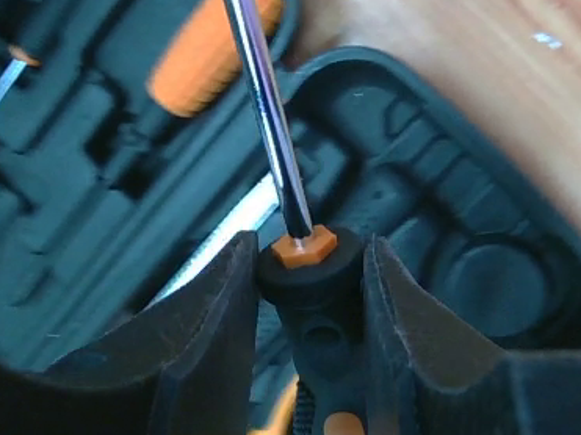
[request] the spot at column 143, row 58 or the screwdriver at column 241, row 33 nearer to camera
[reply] The screwdriver at column 241, row 33.
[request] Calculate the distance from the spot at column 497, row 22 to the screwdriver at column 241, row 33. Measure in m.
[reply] 0.142m.
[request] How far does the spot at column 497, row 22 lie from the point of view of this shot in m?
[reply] 0.221m.
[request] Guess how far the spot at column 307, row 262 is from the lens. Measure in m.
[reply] 0.136m.
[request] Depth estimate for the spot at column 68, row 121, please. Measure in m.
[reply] 0.257m.
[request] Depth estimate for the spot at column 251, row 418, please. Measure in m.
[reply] 0.252m.
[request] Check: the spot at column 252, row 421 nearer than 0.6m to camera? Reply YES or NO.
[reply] YES.
